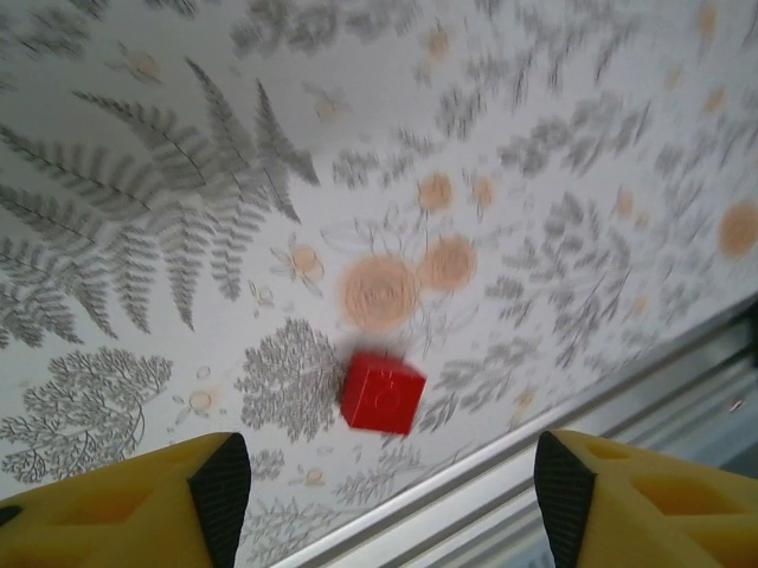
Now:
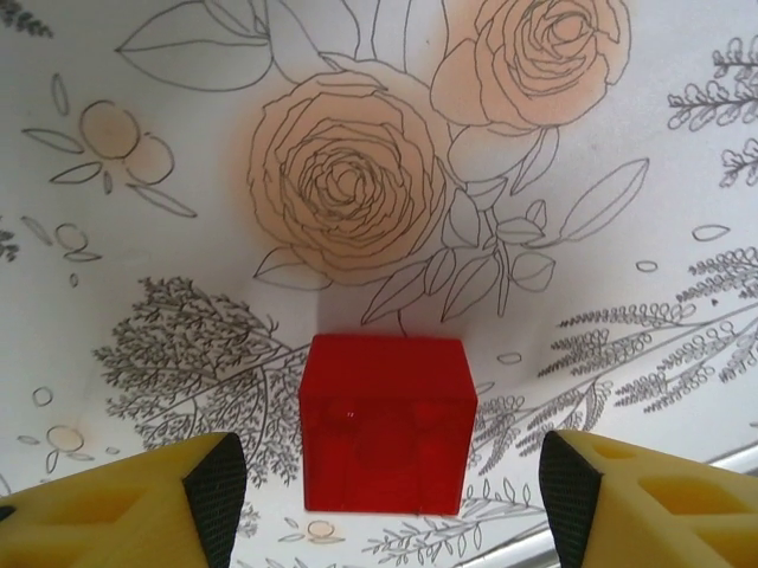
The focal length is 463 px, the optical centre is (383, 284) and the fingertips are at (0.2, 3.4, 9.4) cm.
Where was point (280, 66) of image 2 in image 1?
[373, 250]
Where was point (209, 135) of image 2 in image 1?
[339, 267]
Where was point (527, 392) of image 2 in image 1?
[428, 396]
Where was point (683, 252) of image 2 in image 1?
[486, 342]
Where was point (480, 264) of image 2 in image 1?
[420, 334]
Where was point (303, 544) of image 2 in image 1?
[300, 487]
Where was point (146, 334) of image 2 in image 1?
[275, 344]
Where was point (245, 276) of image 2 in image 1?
[331, 324]
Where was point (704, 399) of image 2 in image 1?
[489, 408]
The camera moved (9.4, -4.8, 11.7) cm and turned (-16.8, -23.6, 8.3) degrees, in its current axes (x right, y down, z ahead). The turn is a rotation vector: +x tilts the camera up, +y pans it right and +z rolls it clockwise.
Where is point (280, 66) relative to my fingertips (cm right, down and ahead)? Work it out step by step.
In image 1: (373, 250)
Lens distortion: small
Without the rotation = (373, 250) rotated by (16.8, 23.6, -8.3) degrees = (564, 82)
Disparity in x = 564 - 280 = 284 px
Pixels from centre = 564 - 383 = 181 px
Depth = (focal length * move right - pixels from centre * move ahead) / disparity = (463 * 9.4 - 181 * 11.7) / 284 = (4352.2 - 2117.7) / 284 = 2234.5 / 284 = 7.9 cm
Right of the camera = (x - centre x) * depth / focal length = (280 - 383) * 7.9 / 463 = -1.8 cm
Down from the camera = (y - centre y) * depth / focal length = (66 - 284) * 7.9 / 463 = -3.7 cm
From the fingertips = (right, down, depth) - fingertips = (-1.8, -3.7, 7.9) - (0.2, 3.4, 9.4) = (-2.0, -7.1, -1.5) cm
Between the fingers? no
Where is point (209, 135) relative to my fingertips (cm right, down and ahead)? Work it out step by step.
In image 1: (339, 267)
Lens distortion: small
Without the rotation = (339, 267) rotated by (16.8, 23.6, -8.3) degrees = (526, 112)
Disparity in x = 526 - 209 = 317 px
Pixels from centre = 526 - 383 = 143 px
Depth = (focal length * move right - pixels from centre * move ahead) / disparity = (463 * 9.4 - 143 * 11.7) / 317 = (4352.2 - 1673.1) / 317 = 2679.1 / 317 = 8.5 cm
Right of the camera = (x - centre x) * depth / focal length = (209 - 383) * 8.5 / 463 = -3.2 cm
Down from the camera = (y - centre y) * depth / focal length = (135 - 284) * 8.5 / 463 = -2.7 cm
From the fingertips = (right, down, depth) - fingertips = (-3.2, -2.7, 8.5) - (0.2, 3.4, 9.4) = (-3.4, -6.1, -0.9) cm
Between the fingers? no
